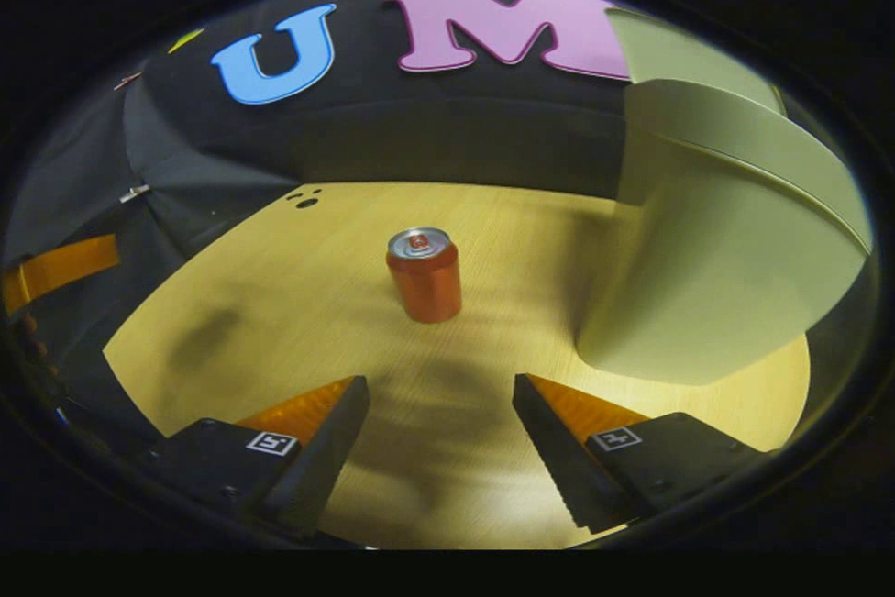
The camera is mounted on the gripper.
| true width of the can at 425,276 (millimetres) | 60 |
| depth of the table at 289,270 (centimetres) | 38.8 |
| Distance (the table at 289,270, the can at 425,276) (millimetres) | 264 |
